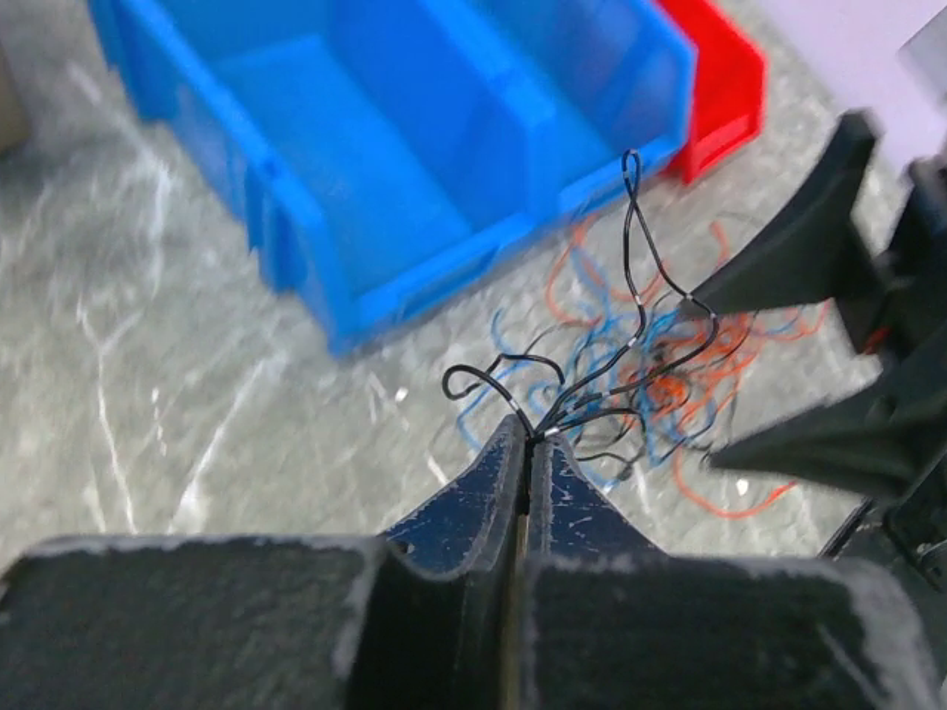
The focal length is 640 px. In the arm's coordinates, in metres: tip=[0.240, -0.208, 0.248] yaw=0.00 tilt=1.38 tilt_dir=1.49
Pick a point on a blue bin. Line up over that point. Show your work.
Blue bin: at (395, 129)
Where the gripper would land: (387, 576)
Gap right in the picture ≈ -0.036 m
Gap up in the picture ≈ 0.296 m
Picture right, in the arm's axes = (cos(yaw), sin(yaw)) = (cos(0.00), sin(0.00)) = (1.000, 0.000)
Picture up, in the arm's axes = (-sin(yaw), cos(yaw)) = (0.000, 1.000)
Move = gap right × picture right + gap up × picture up = -0.036 × (1.000, 0.000) + 0.296 × (0.000, 1.000) = (-0.036, 0.296) m
New position = tip + move = (0.240, -0.208) + (-0.036, 0.296) = (0.204, 0.088) m
Length of the move = √((-0.036)² + 0.296²) = 0.298 m
Already lined up (within 0.02 m)? 0.298 ≥ 0.02, so no
